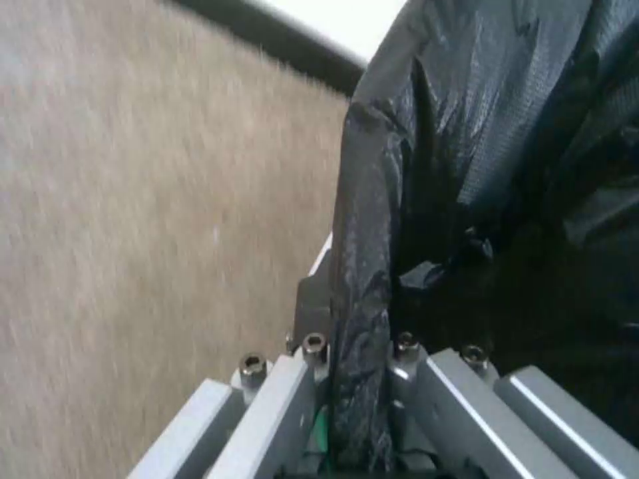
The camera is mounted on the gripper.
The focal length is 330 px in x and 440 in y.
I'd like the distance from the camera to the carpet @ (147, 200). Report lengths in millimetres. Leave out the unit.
367
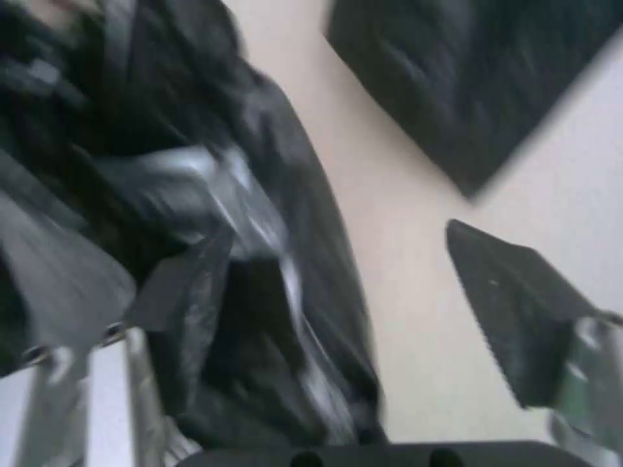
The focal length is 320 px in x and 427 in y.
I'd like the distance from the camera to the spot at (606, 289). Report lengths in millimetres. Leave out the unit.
354
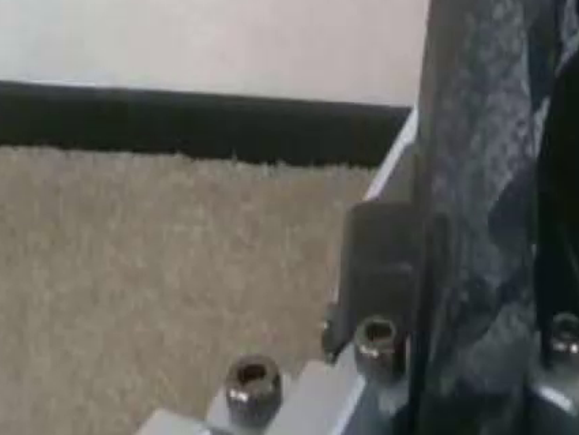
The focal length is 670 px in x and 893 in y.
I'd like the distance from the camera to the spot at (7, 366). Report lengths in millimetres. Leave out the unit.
521
